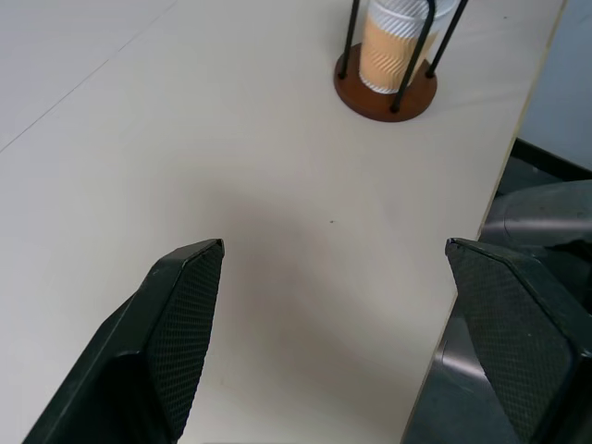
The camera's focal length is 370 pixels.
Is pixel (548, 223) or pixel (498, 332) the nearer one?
Pixel (498, 332)
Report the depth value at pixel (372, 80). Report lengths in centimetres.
Around 34.2 centimeters
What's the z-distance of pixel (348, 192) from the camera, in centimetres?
Around 32.1 centimeters
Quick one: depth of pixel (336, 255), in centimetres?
Around 29.7 centimeters
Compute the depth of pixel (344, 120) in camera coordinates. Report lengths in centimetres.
Around 35.0 centimeters
